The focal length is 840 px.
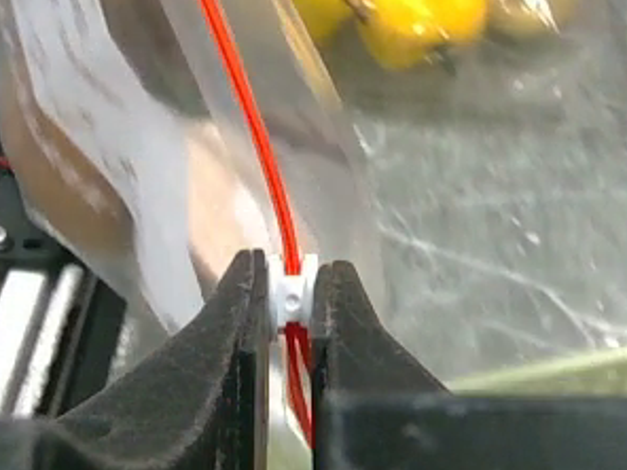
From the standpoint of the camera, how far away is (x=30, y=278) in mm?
456

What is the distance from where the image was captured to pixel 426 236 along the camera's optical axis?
448 mm

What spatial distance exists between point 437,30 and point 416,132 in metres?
0.064

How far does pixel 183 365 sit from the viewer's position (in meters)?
0.097

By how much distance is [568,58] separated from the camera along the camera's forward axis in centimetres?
49.9

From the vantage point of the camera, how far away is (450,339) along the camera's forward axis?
0.418 metres

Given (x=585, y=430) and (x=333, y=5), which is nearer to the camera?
(x=585, y=430)

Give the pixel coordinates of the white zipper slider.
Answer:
[295,288]

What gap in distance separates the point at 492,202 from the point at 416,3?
4.56 inches

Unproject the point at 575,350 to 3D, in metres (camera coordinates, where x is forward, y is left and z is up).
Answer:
(0.409, -0.128, -0.056)

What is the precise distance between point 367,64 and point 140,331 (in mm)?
199

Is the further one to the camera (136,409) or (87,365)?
(87,365)

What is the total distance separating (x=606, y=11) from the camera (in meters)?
0.516

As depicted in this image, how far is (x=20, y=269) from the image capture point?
1.505ft

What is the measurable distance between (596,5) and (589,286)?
0.201 m

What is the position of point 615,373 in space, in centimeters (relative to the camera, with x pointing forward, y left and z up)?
(33.6, -12.1, -5.5)

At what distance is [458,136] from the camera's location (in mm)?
479

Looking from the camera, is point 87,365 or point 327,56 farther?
point 327,56
